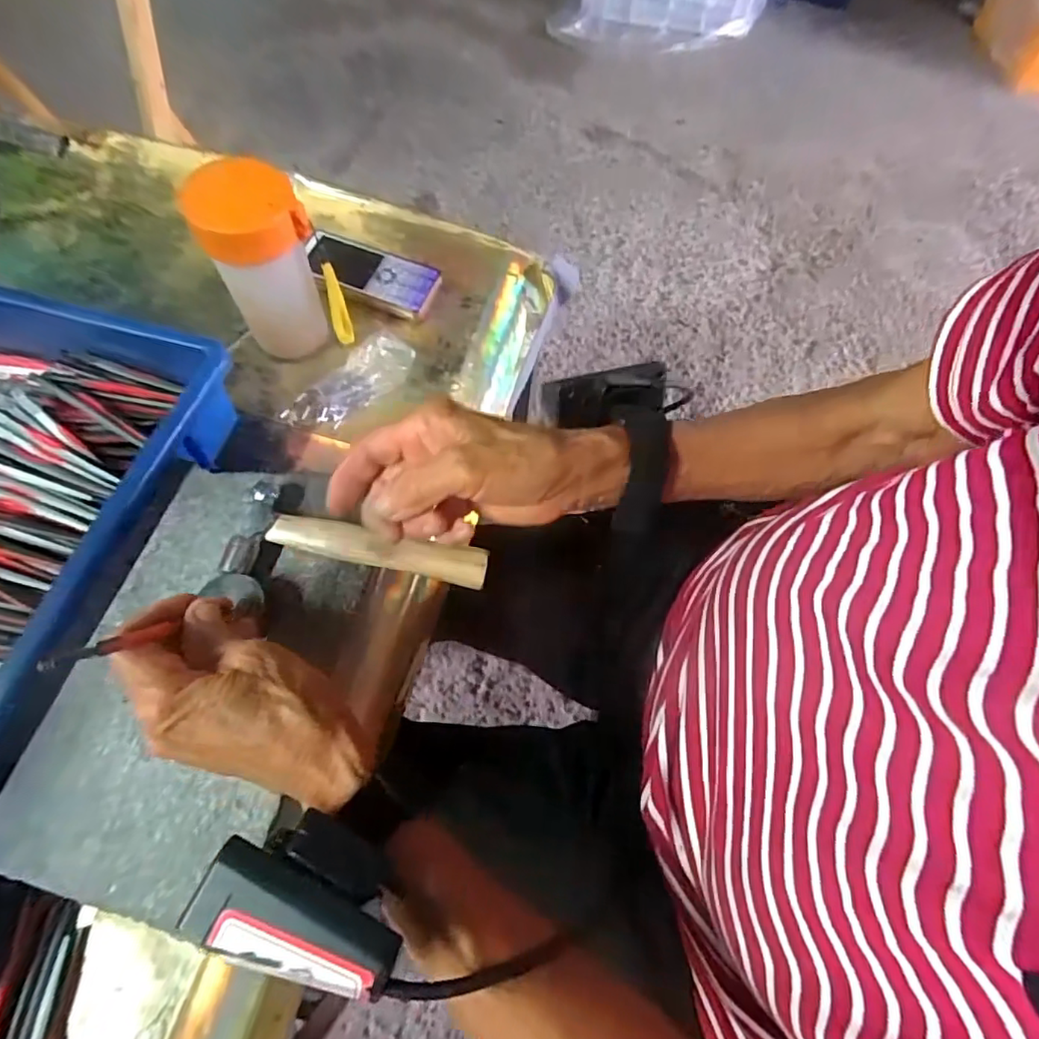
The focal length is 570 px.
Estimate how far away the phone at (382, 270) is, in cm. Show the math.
Opposite edges: (306, 249), (436, 293)
Real size across the view ≈ 12.1 cm
Size in the image = √((436 − 306)² + (293 − 249)²) = 137 px
Distance from the camera = focal length × real size / size in the image = 570 × 12.1 / 137 = 50.3 cm
